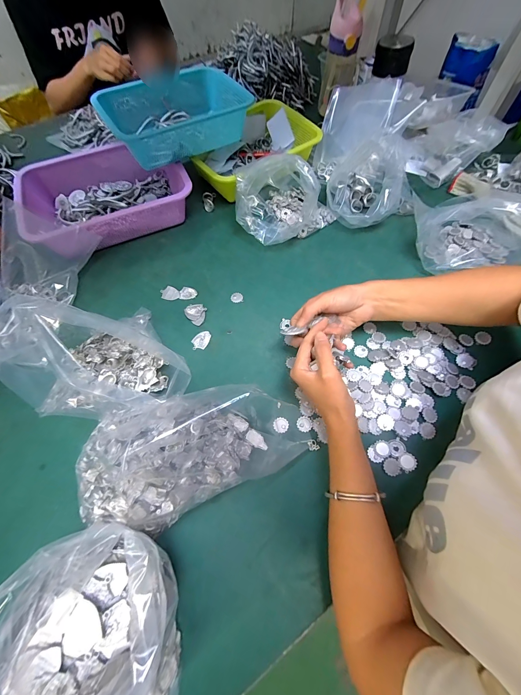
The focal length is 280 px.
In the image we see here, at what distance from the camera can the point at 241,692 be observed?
0.275 meters

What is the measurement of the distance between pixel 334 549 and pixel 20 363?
0.499 m

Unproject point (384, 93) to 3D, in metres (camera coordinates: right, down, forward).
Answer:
(0.253, -0.519, 0.574)

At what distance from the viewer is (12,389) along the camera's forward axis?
41.6 cm

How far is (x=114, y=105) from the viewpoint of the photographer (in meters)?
0.533

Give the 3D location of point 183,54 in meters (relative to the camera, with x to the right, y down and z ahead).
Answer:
(-0.432, -1.631, 1.558)

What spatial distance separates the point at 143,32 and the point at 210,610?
1348 mm

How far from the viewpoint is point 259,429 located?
35.6 cm

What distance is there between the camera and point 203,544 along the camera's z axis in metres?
0.325

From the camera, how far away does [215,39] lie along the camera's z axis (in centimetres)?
162.9

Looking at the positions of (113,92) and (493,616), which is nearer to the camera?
(493,616)

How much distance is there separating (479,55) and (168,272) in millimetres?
2032

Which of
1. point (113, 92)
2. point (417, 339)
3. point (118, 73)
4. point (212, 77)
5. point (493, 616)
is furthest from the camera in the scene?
point (118, 73)

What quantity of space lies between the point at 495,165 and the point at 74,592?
100.7 centimetres

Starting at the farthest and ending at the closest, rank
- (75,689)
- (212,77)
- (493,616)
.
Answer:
1. (212,77)
2. (75,689)
3. (493,616)

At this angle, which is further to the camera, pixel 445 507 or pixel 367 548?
pixel 367 548

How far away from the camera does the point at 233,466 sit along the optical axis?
1.071ft

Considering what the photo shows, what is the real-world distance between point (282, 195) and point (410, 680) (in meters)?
0.669

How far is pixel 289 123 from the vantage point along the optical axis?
2.093ft

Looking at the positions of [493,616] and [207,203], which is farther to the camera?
[207,203]

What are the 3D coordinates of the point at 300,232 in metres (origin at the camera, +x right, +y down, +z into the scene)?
(0.078, -0.225, 0.550)

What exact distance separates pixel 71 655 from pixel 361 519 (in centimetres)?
26.3

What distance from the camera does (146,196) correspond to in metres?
0.591
